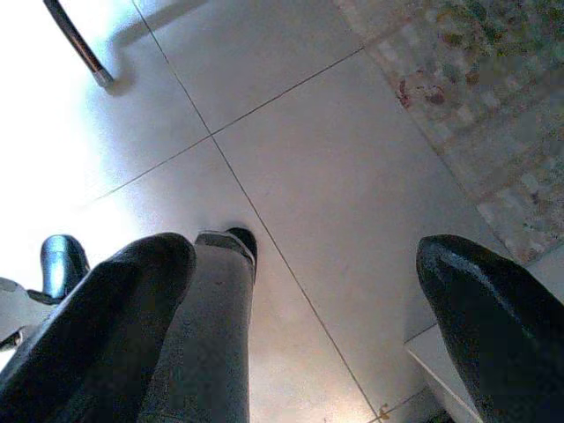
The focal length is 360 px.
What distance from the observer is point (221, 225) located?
2.078ft

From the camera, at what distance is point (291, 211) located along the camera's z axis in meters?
0.639

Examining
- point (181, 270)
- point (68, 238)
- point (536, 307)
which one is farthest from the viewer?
point (68, 238)

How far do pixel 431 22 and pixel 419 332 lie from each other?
585 millimetres

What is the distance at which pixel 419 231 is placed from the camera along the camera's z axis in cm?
65.3

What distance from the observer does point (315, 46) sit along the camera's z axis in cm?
64.6

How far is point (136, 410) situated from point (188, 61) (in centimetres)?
66.2

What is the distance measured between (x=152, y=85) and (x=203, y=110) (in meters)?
0.101

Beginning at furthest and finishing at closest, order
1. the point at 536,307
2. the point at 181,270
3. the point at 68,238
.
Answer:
the point at 68,238 > the point at 181,270 > the point at 536,307

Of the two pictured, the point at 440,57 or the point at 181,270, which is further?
the point at 440,57

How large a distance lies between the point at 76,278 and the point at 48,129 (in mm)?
273

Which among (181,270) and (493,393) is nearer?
(493,393)

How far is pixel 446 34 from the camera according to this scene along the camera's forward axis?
26.05 inches

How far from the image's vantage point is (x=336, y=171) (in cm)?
64.4

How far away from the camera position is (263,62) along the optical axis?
0.639m

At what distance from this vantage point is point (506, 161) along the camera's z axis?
2.184ft

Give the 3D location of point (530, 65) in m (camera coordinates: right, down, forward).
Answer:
(0.474, -0.284, 0.668)

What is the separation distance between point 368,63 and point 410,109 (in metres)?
0.117

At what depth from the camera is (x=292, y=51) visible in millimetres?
643

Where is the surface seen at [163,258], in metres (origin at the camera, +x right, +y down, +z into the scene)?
(-0.029, 0.011, 0.086)

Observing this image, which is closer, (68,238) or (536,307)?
(536,307)

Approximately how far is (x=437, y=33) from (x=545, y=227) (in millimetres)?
422

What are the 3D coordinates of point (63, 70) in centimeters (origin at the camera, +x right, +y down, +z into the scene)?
(-39.5, -25.8, 62.8)
